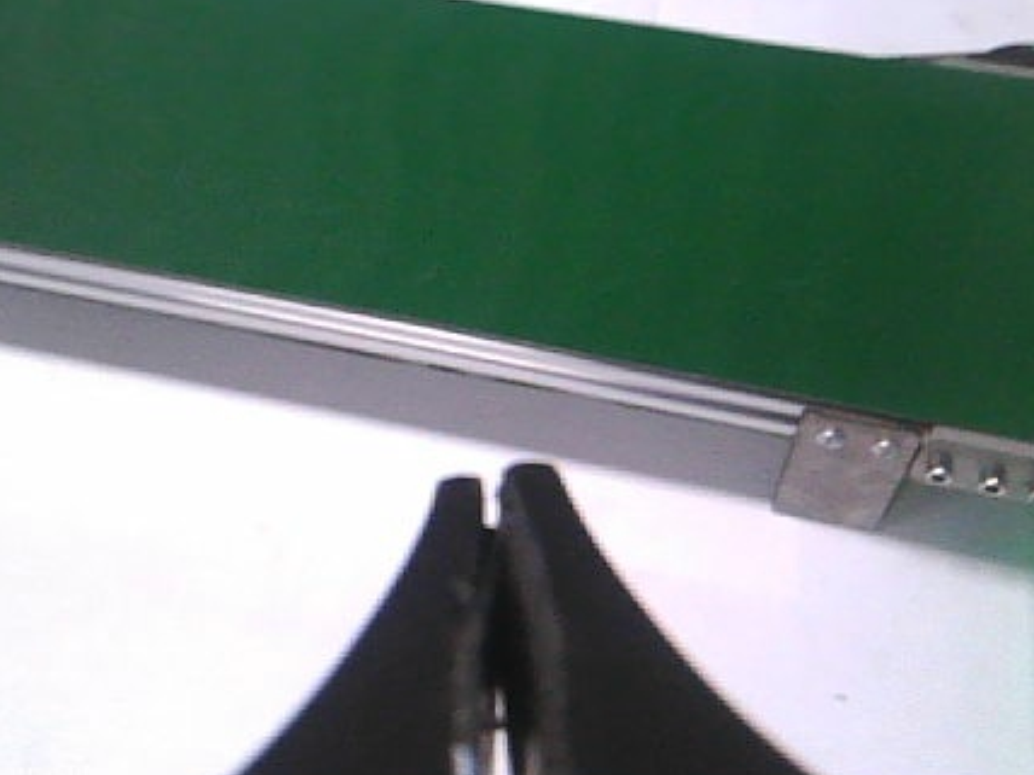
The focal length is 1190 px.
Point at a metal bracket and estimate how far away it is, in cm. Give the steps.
Location: (846, 464)
Edges: (788, 456), (901, 481)
Size in pixels = √((901 - 788)² + (481 - 456)²) = 116 px
True size ≈ 3.4 cm
Distance = focal length × true size / size in pixels = 1190 × 3.4 / 116 = 34.9 cm
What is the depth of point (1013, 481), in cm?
34.1
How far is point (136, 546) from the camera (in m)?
0.395
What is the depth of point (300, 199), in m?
0.394
